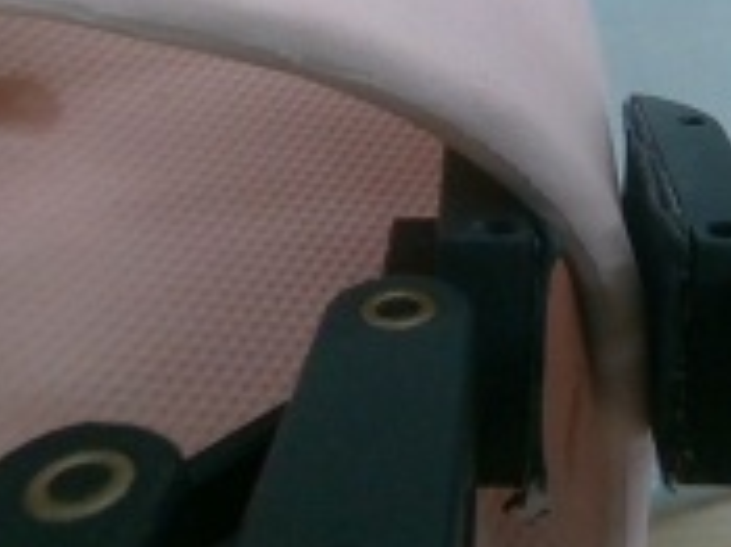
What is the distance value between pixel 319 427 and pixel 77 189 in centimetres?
9.9

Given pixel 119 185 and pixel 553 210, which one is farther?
pixel 119 185

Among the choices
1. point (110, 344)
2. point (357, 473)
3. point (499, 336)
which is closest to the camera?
point (357, 473)

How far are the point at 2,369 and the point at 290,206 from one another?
0.154 feet

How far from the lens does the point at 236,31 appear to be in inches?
2.90

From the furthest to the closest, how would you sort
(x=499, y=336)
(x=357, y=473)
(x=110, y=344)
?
(x=110, y=344)
(x=499, y=336)
(x=357, y=473)

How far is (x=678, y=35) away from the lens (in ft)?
0.651

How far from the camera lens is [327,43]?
7.5cm

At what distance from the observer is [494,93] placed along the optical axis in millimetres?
80

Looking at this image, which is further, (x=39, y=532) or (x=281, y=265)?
(x=281, y=265)

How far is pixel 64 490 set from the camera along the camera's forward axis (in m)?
0.066

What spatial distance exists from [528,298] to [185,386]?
73mm

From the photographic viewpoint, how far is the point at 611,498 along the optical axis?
98mm

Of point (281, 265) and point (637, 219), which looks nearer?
point (637, 219)

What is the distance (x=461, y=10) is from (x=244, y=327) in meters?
0.074

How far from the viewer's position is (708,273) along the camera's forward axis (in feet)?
0.253

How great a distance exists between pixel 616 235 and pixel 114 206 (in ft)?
0.299

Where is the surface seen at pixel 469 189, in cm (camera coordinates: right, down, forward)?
(1.0, -0.8, 8.8)

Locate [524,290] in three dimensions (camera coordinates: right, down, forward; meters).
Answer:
(0.014, 0.001, 0.080)

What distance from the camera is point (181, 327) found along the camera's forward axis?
14.5 cm

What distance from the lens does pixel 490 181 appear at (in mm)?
89

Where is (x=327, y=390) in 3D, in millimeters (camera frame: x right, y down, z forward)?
(-2, 8, 68)

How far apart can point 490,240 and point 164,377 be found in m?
0.074
